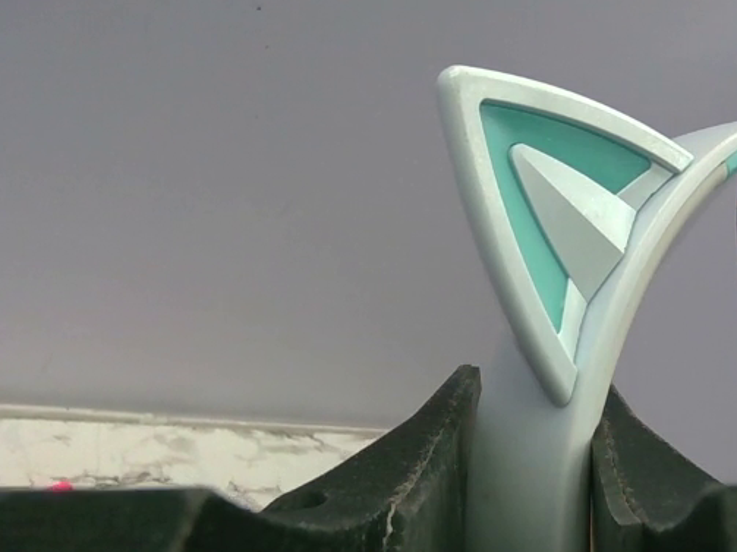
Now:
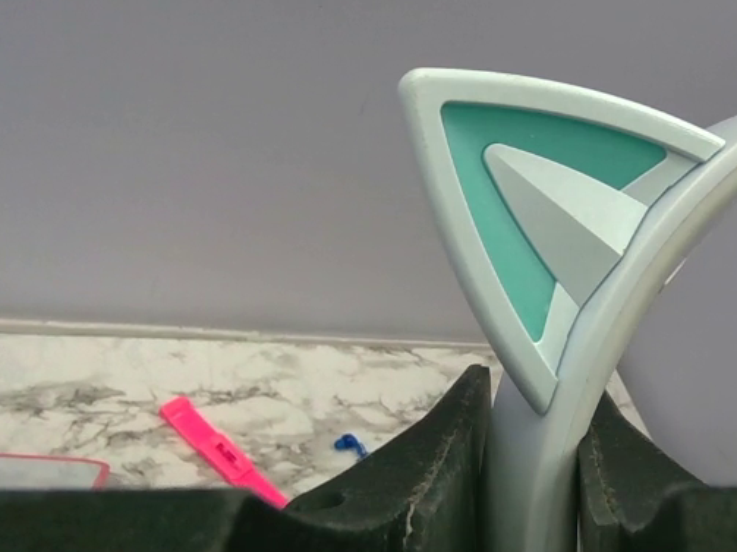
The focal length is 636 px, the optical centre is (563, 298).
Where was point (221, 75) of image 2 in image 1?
[151, 170]
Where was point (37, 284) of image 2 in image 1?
out of view
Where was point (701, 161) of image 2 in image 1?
moved
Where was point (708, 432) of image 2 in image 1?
hidden
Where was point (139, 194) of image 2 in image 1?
[47, 274]
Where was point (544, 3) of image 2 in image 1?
hidden
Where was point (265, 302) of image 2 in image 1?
[165, 384]
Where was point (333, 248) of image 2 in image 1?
[242, 333]
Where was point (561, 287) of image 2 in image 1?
moved
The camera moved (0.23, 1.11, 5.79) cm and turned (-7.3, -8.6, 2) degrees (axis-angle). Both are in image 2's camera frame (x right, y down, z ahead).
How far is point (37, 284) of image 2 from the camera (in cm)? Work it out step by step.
Match in image 1: out of view, so can't triangulate
Depth ~ 60.0 cm
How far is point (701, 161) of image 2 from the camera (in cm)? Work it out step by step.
Match in image 1: it moved, so can't triangulate
Depth ~ 11.2 cm
